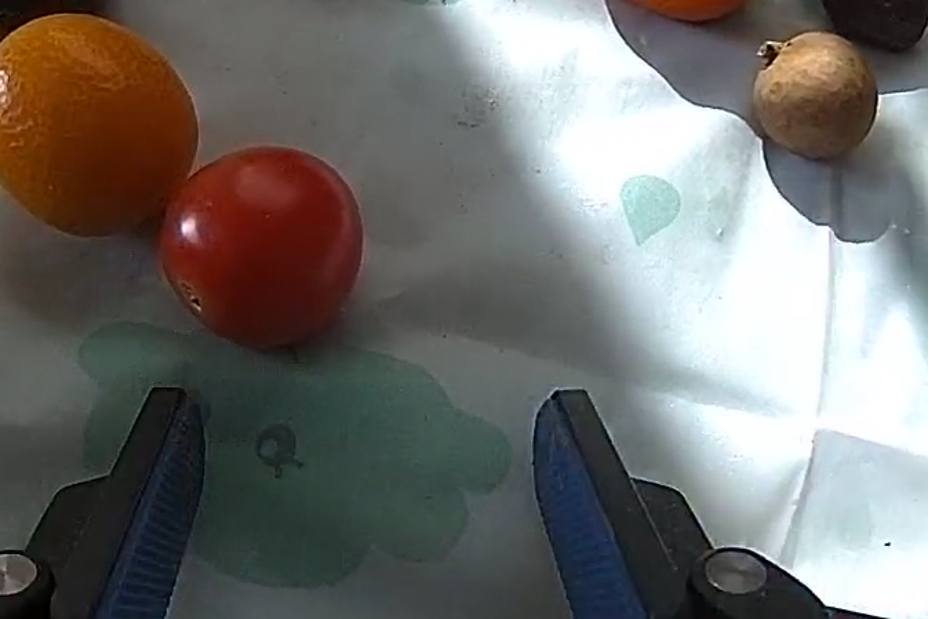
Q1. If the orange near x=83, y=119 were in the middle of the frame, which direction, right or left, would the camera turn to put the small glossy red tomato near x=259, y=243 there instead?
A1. right

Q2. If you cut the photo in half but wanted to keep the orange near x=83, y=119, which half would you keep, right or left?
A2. left

